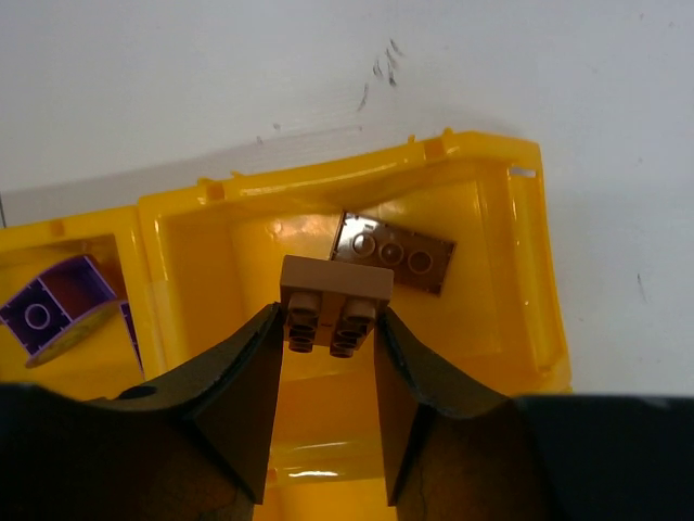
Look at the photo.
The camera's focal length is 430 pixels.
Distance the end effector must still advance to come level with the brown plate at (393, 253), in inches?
2.8 in.

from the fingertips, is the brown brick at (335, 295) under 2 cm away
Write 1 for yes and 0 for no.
0

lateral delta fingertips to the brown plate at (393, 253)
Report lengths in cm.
Right 3.1 cm.

